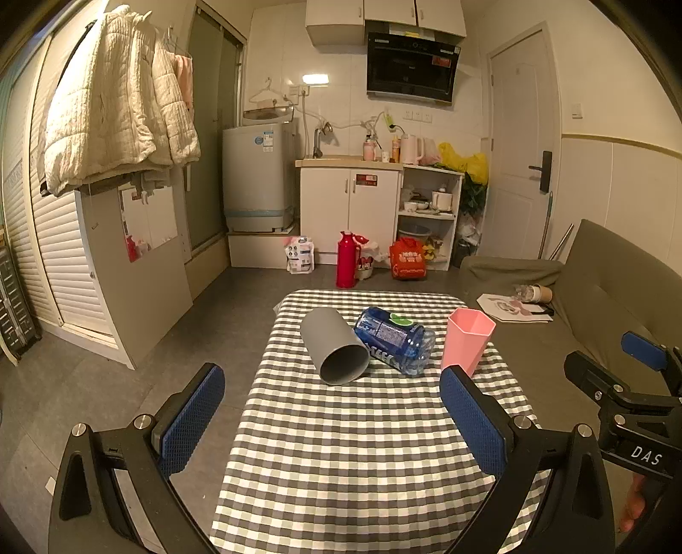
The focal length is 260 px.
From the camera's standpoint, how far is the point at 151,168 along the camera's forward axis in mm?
732

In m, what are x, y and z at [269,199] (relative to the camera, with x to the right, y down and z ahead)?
(-0.427, -0.640, 1.707)

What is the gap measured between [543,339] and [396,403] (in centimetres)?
79.7

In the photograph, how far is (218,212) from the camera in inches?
68.68

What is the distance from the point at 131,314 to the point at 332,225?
1432mm

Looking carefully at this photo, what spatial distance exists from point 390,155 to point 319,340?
199.8 centimetres

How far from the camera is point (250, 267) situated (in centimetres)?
195.8

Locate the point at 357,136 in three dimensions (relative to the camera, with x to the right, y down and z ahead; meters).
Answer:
(0.216, -1.281, 1.891)

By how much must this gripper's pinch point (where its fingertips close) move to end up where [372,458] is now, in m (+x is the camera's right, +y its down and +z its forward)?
(0.044, 0.144, 0.108)

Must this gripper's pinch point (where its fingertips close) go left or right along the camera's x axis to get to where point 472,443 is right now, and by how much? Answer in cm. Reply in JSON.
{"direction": "right", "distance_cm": 5.0}

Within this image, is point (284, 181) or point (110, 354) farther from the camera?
point (284, 181)

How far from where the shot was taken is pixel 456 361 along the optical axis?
0.314 meters

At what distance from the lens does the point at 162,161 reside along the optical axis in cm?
75.0

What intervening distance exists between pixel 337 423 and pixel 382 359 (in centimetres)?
12.2

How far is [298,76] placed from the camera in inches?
65.47

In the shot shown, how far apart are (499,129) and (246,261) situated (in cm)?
228.8

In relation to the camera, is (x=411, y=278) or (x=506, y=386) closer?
(x=506, y=386)

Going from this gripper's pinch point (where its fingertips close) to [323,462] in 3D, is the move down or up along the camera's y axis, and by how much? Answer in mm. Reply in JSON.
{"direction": "down", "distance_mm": 145}

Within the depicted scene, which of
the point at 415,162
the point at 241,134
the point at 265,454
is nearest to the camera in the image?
the point at 265,454

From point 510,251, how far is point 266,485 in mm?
1921

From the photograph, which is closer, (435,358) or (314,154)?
(435,358)

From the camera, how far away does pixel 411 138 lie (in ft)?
5.393

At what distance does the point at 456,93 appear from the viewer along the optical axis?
5.177ft

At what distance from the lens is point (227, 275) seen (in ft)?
5.983

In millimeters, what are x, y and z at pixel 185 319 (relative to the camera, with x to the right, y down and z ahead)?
(-813, 157, 1301)

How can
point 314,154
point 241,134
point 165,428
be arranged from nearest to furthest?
point 165,428
point 241,134
point 314,154

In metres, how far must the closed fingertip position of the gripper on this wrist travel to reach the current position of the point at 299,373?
0.240
